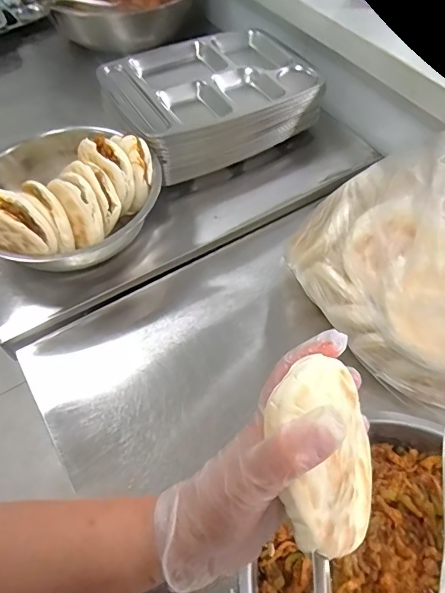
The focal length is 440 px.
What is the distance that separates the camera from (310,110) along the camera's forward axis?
2.533ft

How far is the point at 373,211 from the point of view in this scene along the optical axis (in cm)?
52.1

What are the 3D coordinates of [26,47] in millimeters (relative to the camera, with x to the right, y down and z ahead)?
(-469, -597, 1050)

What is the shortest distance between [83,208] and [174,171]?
0.19m

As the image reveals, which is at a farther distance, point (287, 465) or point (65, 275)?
point (65, 275)

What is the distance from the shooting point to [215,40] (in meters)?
0.82

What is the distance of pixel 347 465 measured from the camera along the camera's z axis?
10.40 inches

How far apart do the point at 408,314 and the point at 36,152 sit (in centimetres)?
60.5

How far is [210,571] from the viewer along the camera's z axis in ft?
0.85

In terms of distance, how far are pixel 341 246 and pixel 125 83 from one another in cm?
47.1

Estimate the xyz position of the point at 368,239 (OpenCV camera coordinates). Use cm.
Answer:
(17.1, -6.6, 51.0)

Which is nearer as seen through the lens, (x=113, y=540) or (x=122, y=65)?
(x=113, y=540)

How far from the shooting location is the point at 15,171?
0.70 m

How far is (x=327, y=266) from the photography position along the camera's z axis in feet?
1.74

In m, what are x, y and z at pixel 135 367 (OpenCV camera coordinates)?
(-0.222, 0.179, 1.111)

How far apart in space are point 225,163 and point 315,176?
9.13 inches

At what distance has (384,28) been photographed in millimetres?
710

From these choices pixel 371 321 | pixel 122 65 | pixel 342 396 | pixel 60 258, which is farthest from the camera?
pixel 122 65

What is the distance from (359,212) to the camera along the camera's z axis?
54.0 cm

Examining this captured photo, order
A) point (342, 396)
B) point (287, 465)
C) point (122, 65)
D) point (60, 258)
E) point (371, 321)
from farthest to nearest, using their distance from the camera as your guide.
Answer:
point (122, 65) > point (60, 258) > point (371, 321) > point (342, 396) > point (287, 465)

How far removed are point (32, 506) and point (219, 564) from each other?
119mm

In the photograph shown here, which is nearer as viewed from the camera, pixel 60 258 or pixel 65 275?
pixel 60 258

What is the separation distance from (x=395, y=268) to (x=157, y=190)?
340mm
